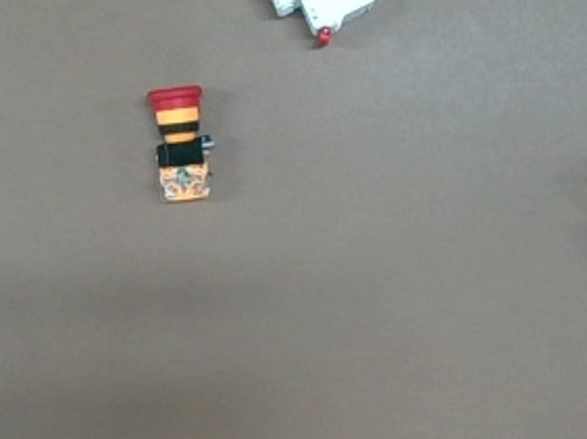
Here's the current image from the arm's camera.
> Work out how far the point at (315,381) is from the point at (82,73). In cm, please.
Roughly 28.0 centimeters.
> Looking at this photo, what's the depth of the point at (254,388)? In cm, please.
Roughly 59.6 centimeters.
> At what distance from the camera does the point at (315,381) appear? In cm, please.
Roughly 59.5 centimeters.
